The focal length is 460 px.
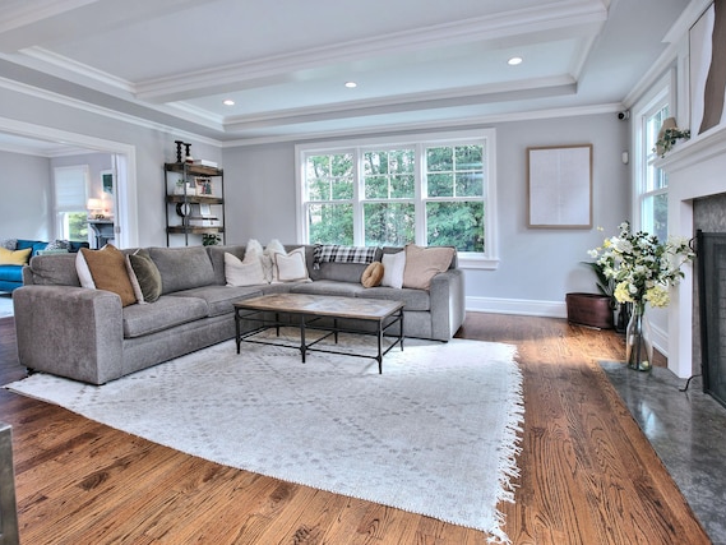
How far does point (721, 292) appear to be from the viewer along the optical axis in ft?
8.54

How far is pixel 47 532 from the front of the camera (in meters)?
1.52

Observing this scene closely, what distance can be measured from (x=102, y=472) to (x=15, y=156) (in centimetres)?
884

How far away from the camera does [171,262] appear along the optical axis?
168 inches

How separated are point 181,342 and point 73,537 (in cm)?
209

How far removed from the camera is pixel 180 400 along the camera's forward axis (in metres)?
2.70

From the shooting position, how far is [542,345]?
4039 mm

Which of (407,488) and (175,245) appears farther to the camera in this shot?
(175,245)

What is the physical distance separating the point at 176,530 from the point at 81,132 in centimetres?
451

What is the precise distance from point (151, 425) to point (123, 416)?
23 centimetres

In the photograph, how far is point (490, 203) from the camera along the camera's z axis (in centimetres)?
555

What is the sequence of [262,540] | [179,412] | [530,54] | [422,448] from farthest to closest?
1. [530,54]
2. [179,412]
3. [422,448]
4. [262,540]

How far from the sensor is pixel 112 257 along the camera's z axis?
3509 mm

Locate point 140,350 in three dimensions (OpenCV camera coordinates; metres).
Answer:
(-1.57, 0.55, 3.16)

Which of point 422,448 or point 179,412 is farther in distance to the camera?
point 179,412

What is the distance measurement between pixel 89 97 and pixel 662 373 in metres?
5.49

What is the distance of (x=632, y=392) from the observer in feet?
9.18

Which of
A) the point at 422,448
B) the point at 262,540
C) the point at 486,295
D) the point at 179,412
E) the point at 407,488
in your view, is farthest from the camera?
the point at 486,295

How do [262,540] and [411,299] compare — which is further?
[411,299]

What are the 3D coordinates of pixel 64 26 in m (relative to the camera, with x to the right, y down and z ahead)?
(-1.99, -1.64, 2.95)

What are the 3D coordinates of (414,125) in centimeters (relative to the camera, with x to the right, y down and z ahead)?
(63, -183, 573)

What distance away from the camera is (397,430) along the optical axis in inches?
91.5

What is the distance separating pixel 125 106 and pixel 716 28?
16.5ft
